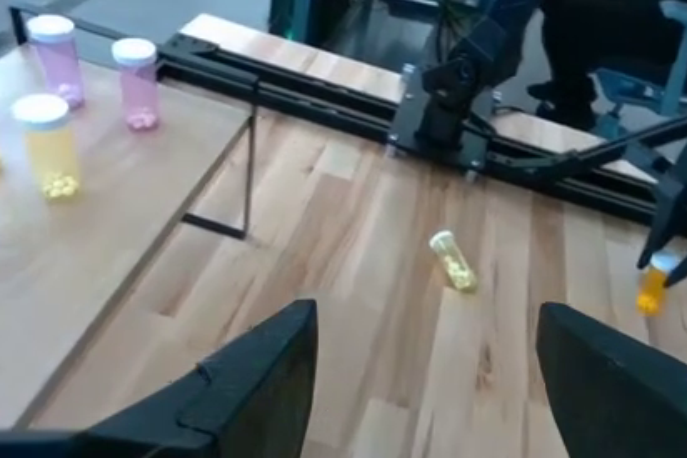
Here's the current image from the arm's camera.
If you faced the camera, which of your ears, left or right, would be farther from the pink bottle near x=49, y=29?
Options: left | right
=> left
Suppose the lens faces south horizontally: is the pink bottle near x=49, y=29 more to the west or east of the image centre?
Options: west | east
=> east
